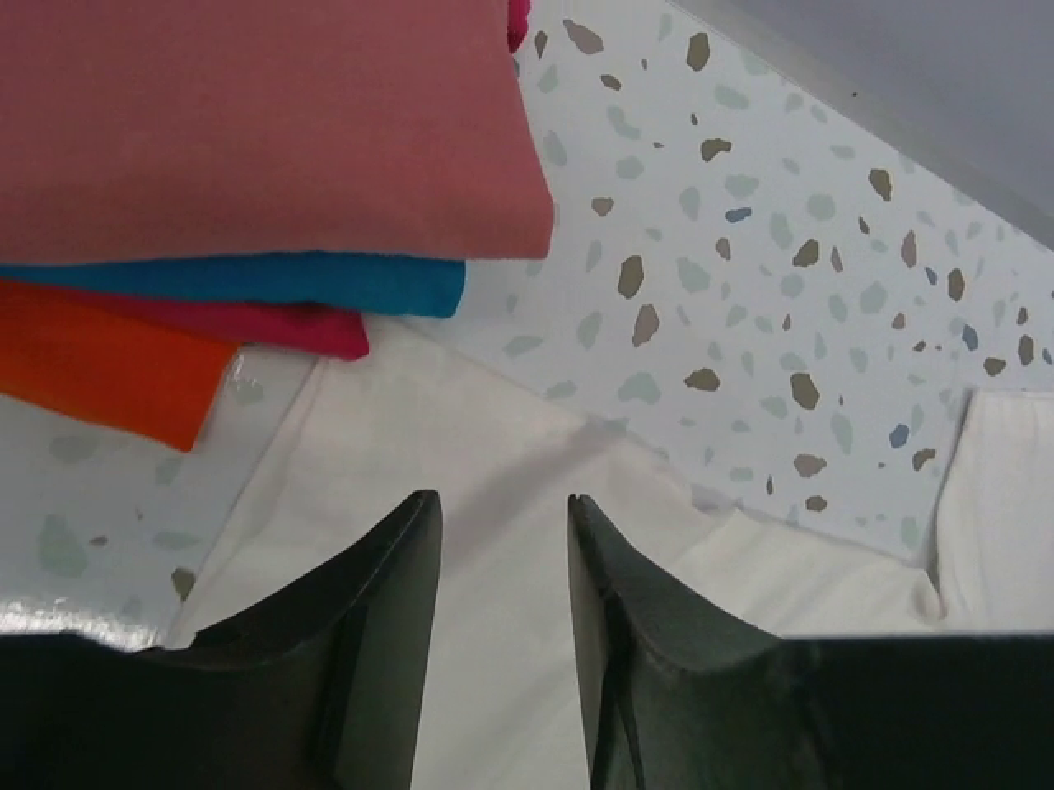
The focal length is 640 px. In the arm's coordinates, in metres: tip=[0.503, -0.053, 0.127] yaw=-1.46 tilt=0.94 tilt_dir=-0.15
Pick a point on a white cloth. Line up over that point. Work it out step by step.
White cloth: at (401, 420)
Where the gripper would land: (416, 475)
Offset right in the image ≈ -0.007 m
Offset up in the image ≈ 0.021 m
Image right, in the arm's axes = (cos(yaw), sin(yaw)) = (cos(-1.46), sin(-1.46)) = (0.111, -0.994)
Image up, in the arm's axes = (-sin(yaw), cos(yaw)) = (0.994, 0.111)
Move = offset right × image right + offset up × image up = -0.007 × (0.111, -0.994) + 0.021 × (0.994, 0.111) = (0.020, 0.009) m
Goal = tip + move = (0.503, -0.053) + (0.020, 0.009) = (0.523, -0.044) m
Distance to move = √(0.020² + 0.009²) = 0.022 m
Lined up to begin with (within 0.02 m)? 0.022 ≥ 0.02, so no
